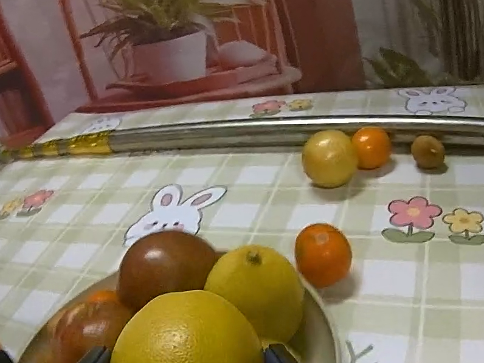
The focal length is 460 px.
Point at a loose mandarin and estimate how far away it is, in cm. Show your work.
Pixel: (323, 254)
Endpoints: (315, 224), (331, 286)
Size in the image = sqrt((331 - 315)^2 + (286 - 224)^2) = 64 px
Physical size: about 3.9 cm
Depth = focal length * physical size / size in the image = 460 * 3.9 / 64 = 28.0 cm
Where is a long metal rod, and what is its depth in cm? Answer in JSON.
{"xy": [391, 129], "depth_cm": 36.0}
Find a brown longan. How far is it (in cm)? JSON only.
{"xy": [427, 152], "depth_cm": 32.4}
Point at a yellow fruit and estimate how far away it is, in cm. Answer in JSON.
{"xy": [329, 158], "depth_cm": 33.5}
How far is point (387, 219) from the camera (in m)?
0.308
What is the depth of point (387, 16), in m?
0.586
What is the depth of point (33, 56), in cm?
83.1
